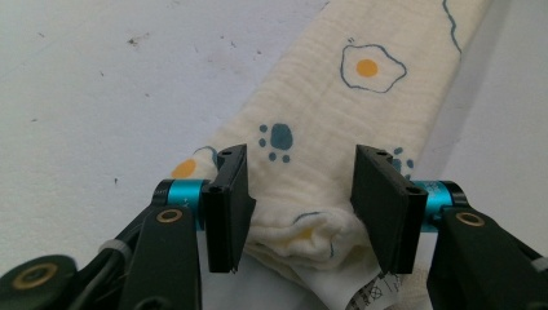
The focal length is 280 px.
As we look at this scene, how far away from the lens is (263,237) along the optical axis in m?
0.088

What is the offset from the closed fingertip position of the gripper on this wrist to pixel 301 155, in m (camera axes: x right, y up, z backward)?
(0.001, 0.007, 0.004)

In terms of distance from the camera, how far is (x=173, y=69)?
0.501 feet

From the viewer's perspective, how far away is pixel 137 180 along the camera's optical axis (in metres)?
0.122

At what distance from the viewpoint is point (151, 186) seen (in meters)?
0.120

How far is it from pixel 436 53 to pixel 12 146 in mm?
217

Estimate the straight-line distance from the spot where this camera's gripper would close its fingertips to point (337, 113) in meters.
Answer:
0.034

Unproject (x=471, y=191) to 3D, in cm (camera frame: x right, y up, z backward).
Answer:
(8.3, -1.5, -11.7)

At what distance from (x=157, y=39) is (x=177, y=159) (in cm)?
8.4

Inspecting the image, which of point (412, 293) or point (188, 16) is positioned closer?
point (412, 293)

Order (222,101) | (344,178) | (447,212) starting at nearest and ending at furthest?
(447,212), (344,178), (222,101)

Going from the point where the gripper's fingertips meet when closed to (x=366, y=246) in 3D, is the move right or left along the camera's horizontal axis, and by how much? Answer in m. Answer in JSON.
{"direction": "right", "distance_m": 0.018}

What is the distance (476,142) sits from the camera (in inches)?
5.04

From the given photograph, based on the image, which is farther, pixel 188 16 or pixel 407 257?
pixel 188 16

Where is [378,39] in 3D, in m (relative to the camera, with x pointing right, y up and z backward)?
(0.058, 0.065, -0.157)

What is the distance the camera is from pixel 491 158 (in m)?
0.124

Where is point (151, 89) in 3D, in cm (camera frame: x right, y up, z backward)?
(-6.4, 3.4, -14.6)

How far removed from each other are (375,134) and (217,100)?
77mm

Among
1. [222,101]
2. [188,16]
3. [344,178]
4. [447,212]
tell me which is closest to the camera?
[447,212]

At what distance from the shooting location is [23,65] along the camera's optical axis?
0.157m

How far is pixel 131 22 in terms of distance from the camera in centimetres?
17.2

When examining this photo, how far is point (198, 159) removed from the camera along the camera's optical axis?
10.2 centimetres

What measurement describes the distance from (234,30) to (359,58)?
7.5 centimetres

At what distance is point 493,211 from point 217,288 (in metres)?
0.113

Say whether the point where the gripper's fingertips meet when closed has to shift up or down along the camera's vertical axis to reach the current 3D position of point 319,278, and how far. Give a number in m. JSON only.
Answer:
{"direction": "down", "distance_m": 0.029}

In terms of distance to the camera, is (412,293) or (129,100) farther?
(129,100)
